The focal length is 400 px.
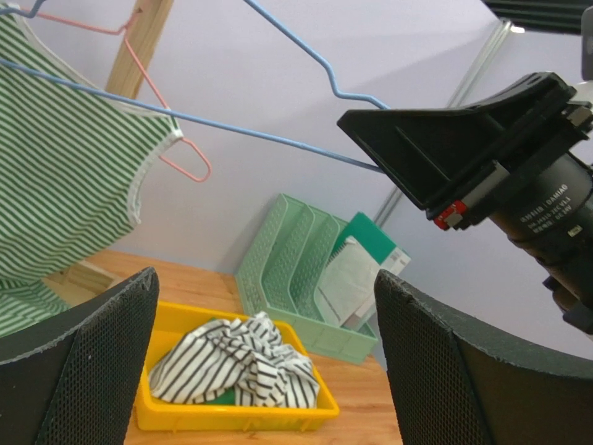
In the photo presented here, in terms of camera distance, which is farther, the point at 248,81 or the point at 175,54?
the point at 248,81

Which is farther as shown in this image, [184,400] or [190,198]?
[190,198]

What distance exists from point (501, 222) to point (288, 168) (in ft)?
2.683

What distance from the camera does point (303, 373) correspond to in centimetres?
75.7

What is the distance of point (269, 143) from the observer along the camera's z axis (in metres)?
0.988

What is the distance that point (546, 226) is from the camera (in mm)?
241

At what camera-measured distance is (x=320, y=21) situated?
0.907 m

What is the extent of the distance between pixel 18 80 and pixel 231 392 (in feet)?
1.857

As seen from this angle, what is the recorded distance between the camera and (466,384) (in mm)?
83

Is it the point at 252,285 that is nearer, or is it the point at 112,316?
the point at 112,316

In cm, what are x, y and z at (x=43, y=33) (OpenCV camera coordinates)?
(-45.1, -33.7, 68.0)

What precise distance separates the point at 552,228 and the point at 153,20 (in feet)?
1.910

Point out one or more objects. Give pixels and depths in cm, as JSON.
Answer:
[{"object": "table", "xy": [197, 285], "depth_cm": 98.1}]

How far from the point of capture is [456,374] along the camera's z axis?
0.286 ft

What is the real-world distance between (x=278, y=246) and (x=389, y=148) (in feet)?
2.637

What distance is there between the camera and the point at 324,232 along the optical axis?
1.094 metres

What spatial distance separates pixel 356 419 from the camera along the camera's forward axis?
0.845 meters

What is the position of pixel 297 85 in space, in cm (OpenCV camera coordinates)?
(0.0, -32.3, 95.2)
